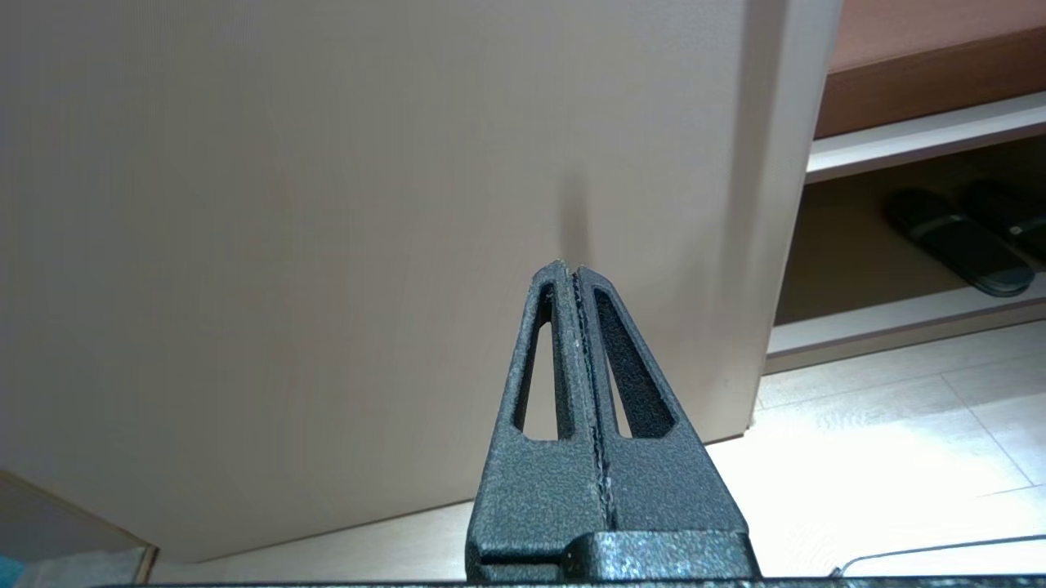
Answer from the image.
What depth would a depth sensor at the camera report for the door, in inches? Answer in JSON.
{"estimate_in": 17.4}

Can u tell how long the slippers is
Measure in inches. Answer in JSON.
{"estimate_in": 10.5}

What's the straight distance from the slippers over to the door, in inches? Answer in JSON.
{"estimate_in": 39.4}

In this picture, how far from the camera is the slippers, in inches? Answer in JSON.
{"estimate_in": 35.2}

